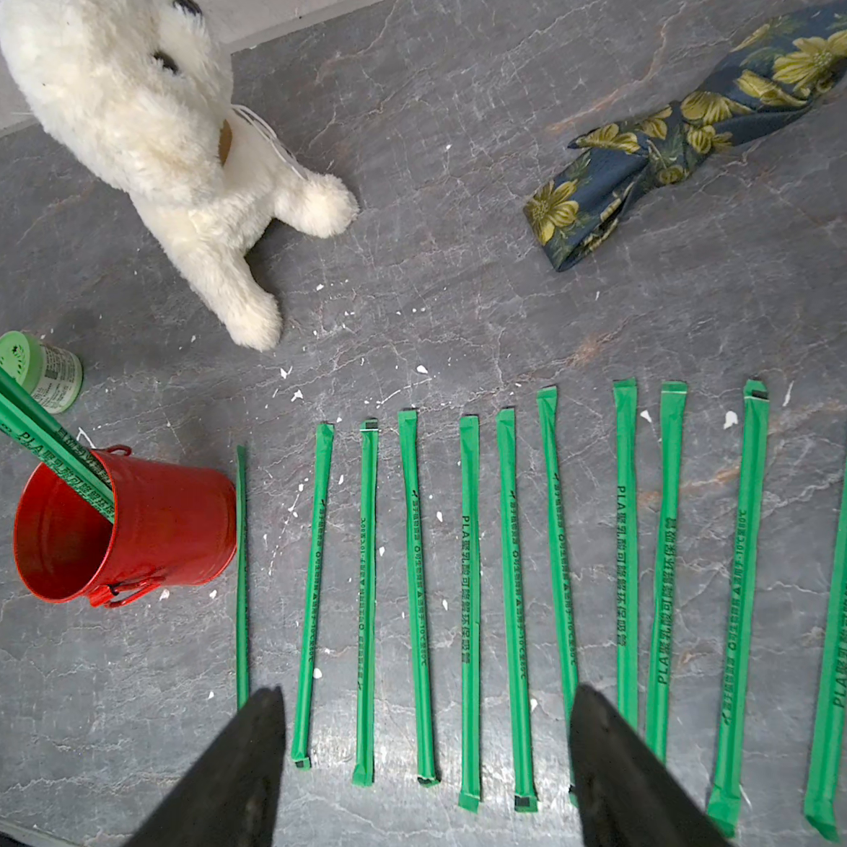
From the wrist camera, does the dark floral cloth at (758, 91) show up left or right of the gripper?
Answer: right
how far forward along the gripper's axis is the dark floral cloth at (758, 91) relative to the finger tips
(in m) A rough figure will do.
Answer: 0.28
